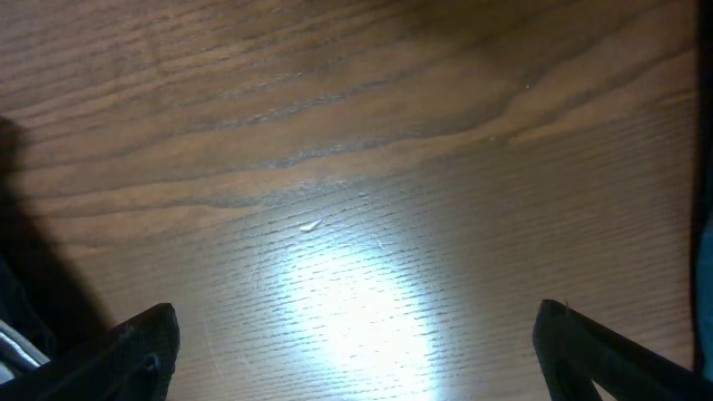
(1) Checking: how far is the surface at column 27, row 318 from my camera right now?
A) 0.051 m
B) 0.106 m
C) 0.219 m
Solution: C) 0.219 m
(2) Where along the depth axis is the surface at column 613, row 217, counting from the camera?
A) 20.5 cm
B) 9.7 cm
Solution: A) 20.5 cm
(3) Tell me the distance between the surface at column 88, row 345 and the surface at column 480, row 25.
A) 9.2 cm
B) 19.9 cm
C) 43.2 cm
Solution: B) 19.9 cm
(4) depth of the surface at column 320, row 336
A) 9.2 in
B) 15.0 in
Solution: A) 9.2 in
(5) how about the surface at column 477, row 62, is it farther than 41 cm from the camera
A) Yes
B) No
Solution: B) No
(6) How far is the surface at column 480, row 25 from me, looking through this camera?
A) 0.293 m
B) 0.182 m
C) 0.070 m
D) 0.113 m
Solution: B) 0.182 m
